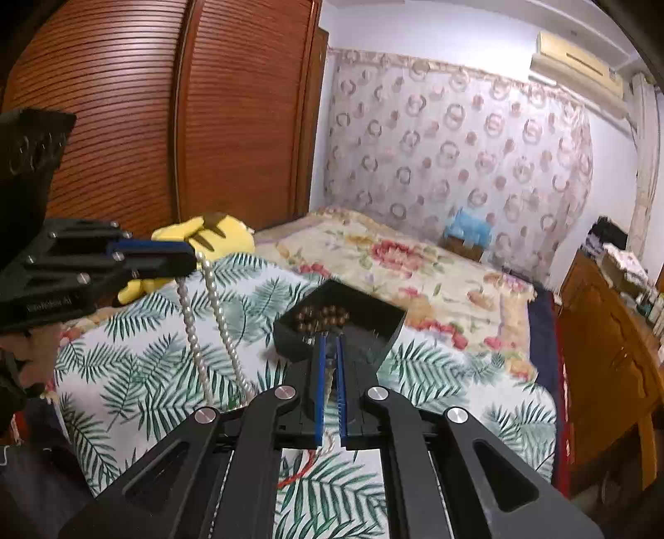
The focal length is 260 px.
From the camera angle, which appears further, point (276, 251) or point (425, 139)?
point (425, 139)

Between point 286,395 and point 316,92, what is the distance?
2.436 meters

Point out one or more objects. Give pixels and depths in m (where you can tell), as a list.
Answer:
- red cord [300,474]
- black box [348,328]: 0.376 m
- pearl necklace [216,314]
- palm-leaf cloth [137,365]: 0.264 m

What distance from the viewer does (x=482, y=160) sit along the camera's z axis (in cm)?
155.1

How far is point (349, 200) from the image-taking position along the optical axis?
2.290 m

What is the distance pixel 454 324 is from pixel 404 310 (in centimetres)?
61.3

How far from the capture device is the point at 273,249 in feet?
3.329

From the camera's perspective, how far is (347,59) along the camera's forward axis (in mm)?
1649

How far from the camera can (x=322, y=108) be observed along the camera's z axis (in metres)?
1.972

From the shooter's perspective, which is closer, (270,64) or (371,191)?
(270,64)

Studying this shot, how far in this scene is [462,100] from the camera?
139.5 cm

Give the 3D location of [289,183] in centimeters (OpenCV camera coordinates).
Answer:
(-23.1, -53.7, 135.1)

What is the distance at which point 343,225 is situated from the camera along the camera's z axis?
1.395m

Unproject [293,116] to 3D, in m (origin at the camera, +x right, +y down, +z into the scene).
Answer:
(-0.194, -0.865, 1.145)

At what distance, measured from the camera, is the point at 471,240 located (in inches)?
67.60

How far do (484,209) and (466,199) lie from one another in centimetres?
17.0

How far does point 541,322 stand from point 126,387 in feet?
4.502

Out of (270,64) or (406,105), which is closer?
(270,64)
